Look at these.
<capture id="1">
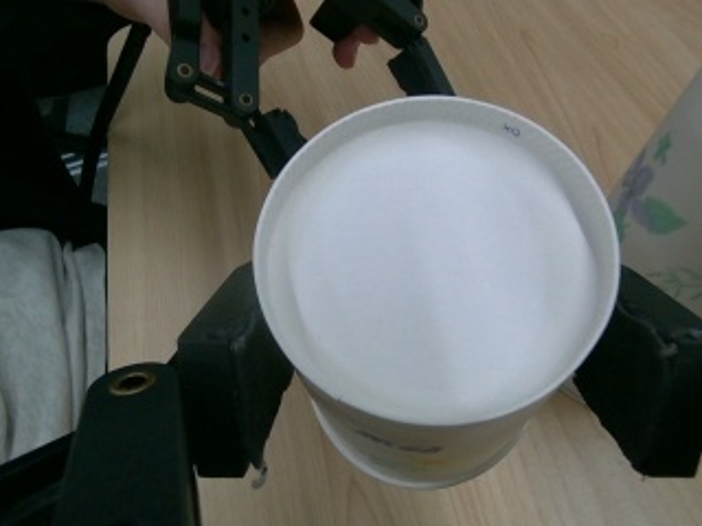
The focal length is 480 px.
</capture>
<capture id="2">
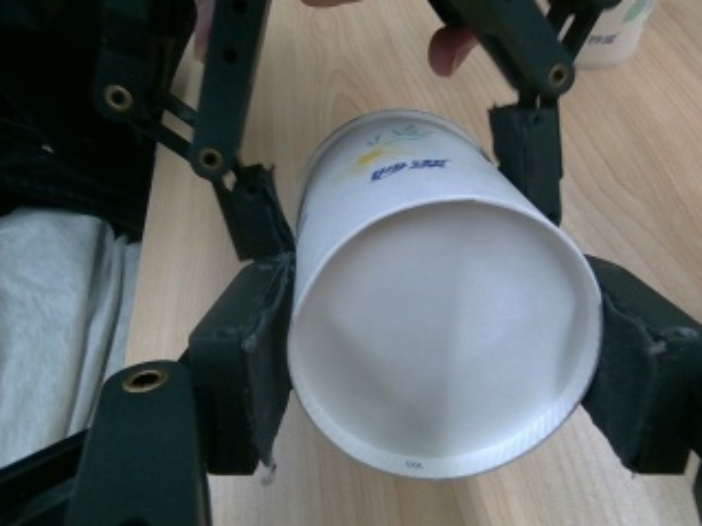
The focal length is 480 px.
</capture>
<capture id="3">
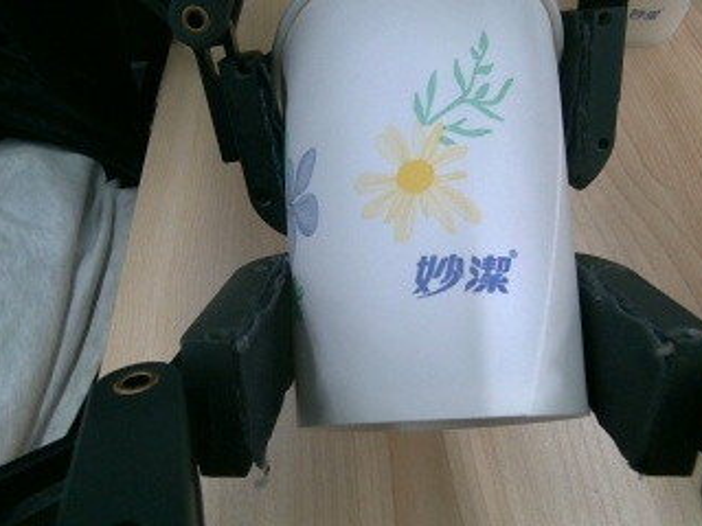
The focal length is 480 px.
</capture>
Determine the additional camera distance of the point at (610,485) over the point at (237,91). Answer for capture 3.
5.3 centimeters
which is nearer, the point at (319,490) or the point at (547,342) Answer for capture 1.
The point at (547,342)
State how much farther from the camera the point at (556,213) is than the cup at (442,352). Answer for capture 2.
5.0 centimeters
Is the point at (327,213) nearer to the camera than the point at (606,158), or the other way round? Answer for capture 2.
The point at (327,213)
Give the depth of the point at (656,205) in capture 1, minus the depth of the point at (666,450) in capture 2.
5.8 centimeters
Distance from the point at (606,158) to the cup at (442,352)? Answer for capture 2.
20.7 centimeters
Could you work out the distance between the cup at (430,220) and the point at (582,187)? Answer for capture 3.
6.6 centimeters
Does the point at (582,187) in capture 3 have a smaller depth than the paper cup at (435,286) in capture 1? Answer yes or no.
No
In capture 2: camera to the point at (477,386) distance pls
8.2 centimeters
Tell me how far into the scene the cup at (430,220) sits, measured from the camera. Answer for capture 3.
6.9 centimeters
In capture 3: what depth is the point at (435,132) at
6.9 centimeters
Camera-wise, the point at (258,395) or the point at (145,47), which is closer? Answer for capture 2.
The point at (258,395)
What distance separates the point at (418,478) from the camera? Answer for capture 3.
16.4 centimeters
